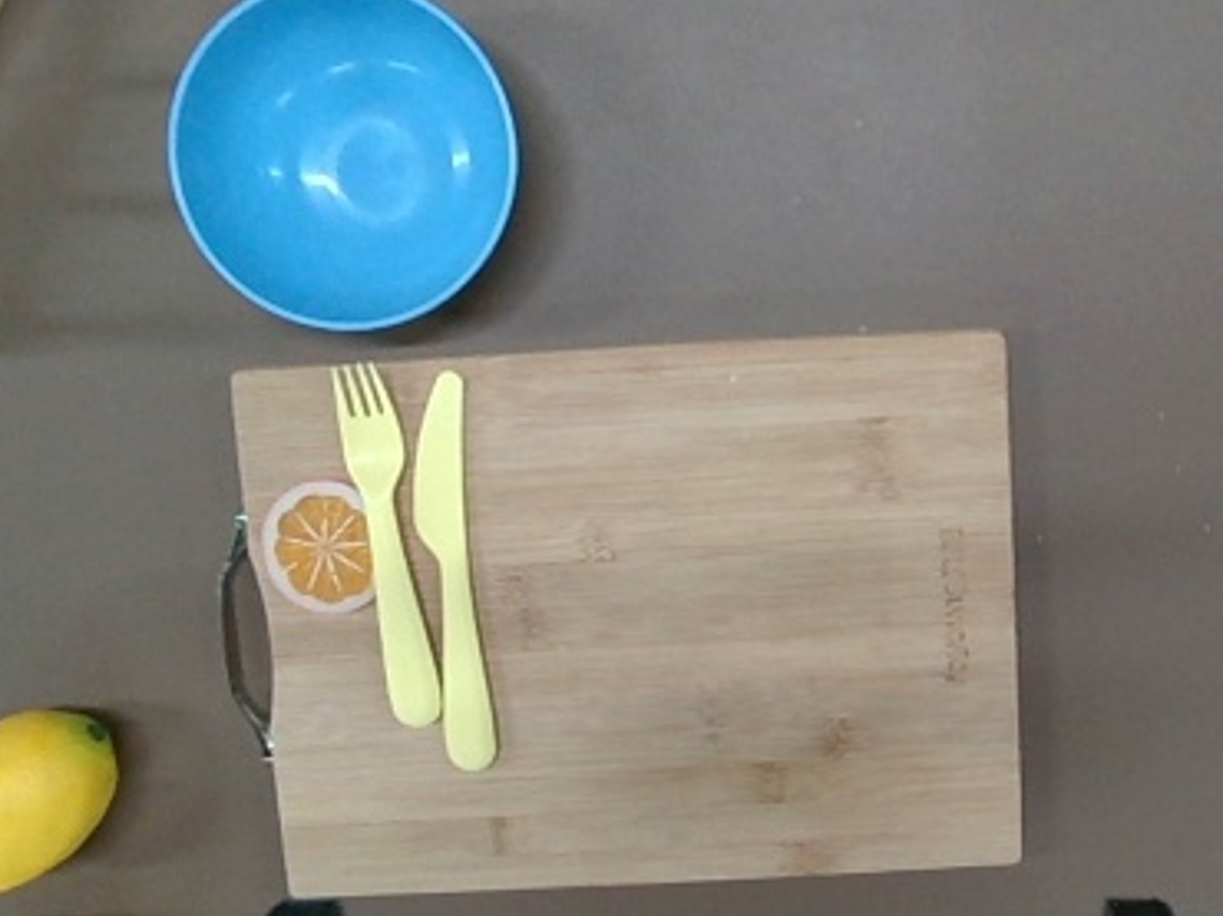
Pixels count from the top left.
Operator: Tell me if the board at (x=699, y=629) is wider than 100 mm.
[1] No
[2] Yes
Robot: 2
